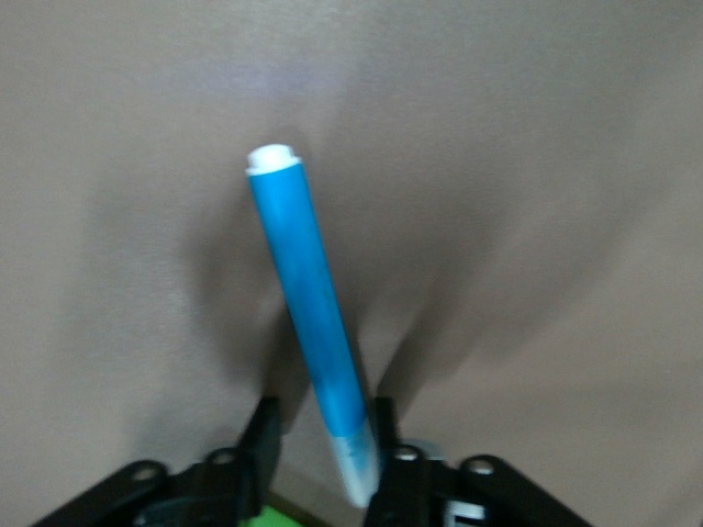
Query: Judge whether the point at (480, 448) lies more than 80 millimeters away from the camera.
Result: Yes.
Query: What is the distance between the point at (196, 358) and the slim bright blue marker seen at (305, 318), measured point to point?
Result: The distance is about 48 millimeters.
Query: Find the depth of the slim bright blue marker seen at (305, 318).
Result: 130 millimeters, roughly.
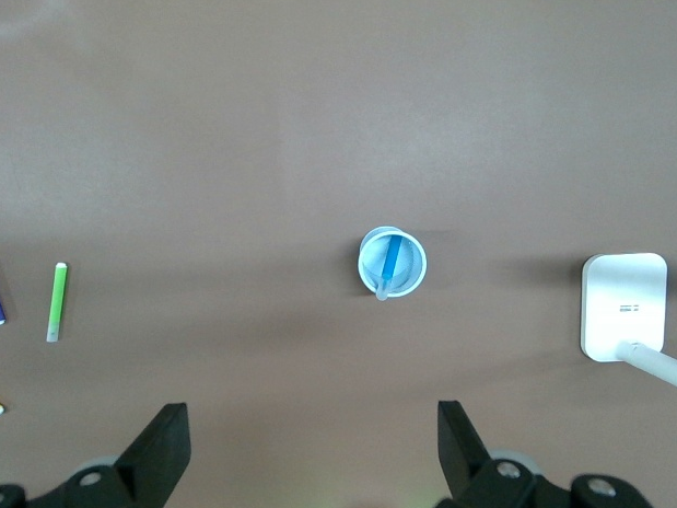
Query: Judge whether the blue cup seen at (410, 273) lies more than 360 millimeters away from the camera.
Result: Yes.
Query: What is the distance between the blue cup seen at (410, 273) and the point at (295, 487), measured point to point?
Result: The distance is about 428 millimeters.
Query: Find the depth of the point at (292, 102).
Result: 635 millimeters, roughly.
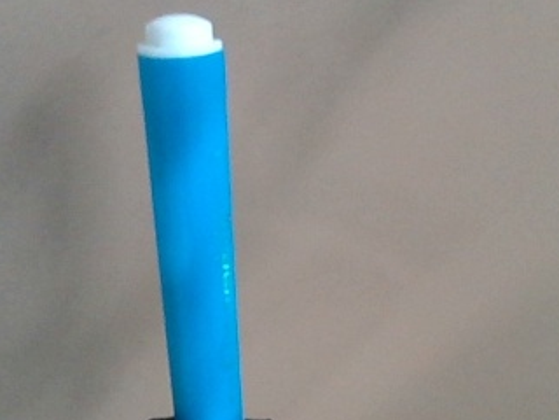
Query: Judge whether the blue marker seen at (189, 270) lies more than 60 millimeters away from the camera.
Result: Yes.
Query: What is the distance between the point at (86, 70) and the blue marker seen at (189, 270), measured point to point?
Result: The distance is about 117 millimeters.
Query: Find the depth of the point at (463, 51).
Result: 265 millimeters, roughly.
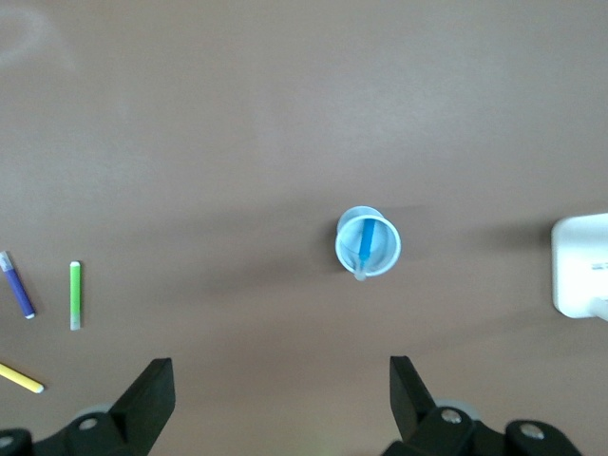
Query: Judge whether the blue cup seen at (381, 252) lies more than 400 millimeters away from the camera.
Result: Yes.
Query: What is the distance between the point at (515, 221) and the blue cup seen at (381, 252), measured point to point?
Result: The distance is about 227 millimeters.
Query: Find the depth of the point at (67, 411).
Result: 736 millimeters, roughly.
